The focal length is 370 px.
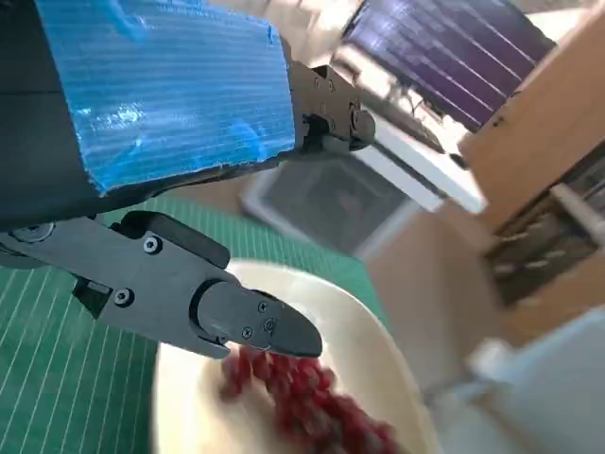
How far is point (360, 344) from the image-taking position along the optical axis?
0.381 metres

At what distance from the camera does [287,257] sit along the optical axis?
47.8 centimetres

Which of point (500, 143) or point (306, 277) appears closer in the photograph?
point (306, 277)

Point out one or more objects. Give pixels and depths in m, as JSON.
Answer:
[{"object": "blurred grapes", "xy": [302, 398], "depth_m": 0.283}]

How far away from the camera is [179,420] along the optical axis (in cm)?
23.2

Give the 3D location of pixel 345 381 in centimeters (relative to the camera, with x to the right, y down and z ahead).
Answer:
(4.4, 15.1, 36.6)

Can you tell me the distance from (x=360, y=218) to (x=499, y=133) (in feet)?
6.905

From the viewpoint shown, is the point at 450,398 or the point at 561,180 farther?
the point at 561,180

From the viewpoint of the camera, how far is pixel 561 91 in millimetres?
2784

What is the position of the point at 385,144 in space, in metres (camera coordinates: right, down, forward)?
(0.277, -0.281, 1.224)

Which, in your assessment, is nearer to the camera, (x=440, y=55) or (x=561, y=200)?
(x=440, y=55)

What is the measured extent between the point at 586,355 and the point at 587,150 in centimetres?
240.4

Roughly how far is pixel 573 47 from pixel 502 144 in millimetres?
813

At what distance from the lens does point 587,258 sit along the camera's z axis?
2.238m

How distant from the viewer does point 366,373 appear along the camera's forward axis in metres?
0.365

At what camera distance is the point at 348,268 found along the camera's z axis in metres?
0.545

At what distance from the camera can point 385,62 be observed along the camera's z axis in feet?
4.143

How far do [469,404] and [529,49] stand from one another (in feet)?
3.525
